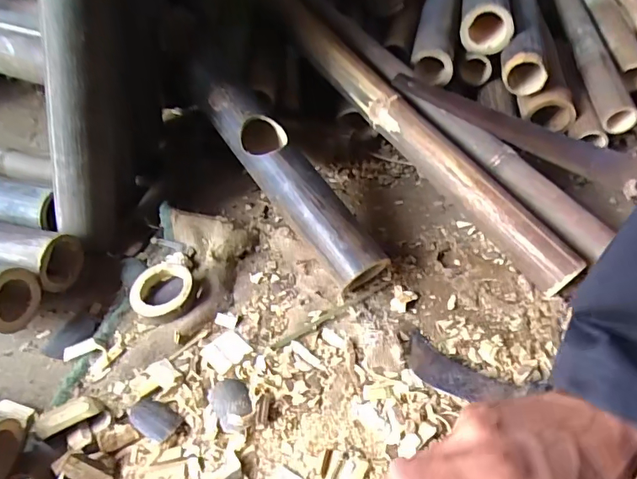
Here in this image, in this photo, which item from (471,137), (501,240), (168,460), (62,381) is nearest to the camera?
(168,460)

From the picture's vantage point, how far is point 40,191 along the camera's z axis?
0.62 metres

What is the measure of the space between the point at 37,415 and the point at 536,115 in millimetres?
796

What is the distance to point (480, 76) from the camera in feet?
2.61

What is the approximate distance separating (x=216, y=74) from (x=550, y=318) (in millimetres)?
618

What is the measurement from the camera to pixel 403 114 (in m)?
0.66

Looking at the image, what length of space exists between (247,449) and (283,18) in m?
0.78

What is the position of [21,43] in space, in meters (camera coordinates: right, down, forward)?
(-0.339, -0.224, 0.550)

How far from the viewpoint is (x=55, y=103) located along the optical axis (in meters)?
0.54

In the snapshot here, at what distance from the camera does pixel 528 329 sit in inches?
22.12

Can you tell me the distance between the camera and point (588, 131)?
0.73 metres

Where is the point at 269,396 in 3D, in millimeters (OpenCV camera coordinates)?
(-52, 165, 505)

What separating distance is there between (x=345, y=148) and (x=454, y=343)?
0.35 metres

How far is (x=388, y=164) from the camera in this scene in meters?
0.77

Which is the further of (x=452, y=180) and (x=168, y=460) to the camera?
(x=452, y=180)

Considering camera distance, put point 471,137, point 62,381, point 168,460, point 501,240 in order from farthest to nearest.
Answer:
point 471,137, point 501,240, point 62,381, point 168,460

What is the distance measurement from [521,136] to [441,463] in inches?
21.69

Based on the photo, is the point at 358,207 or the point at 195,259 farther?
the point at 358,207

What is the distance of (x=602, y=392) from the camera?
0.908 feet

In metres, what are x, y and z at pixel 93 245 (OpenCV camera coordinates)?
(-0.297, 0.008, 0.637)

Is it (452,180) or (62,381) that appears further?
(452,180)

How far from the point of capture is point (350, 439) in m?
0.49

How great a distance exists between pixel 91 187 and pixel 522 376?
55.5 centimetres
